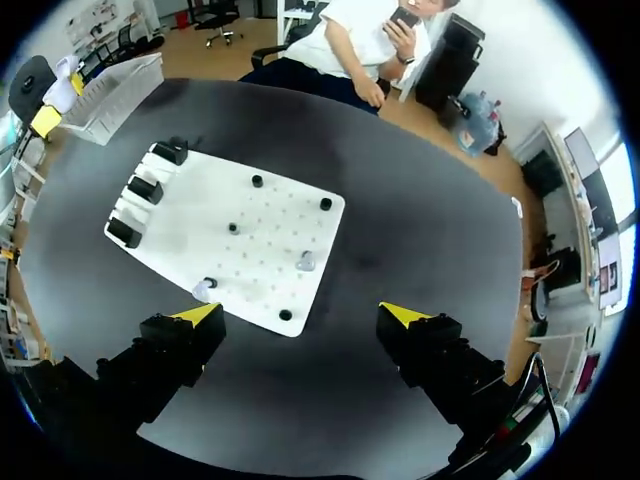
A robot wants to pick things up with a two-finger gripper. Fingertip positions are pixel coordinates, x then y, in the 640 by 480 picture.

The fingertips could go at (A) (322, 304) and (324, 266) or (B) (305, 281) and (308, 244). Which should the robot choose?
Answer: B

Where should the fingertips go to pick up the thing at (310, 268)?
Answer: [[285, 260], [322, 264]]

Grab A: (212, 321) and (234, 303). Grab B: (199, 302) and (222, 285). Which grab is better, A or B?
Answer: B

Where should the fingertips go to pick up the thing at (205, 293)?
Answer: [[186, 286], [233, 296]]

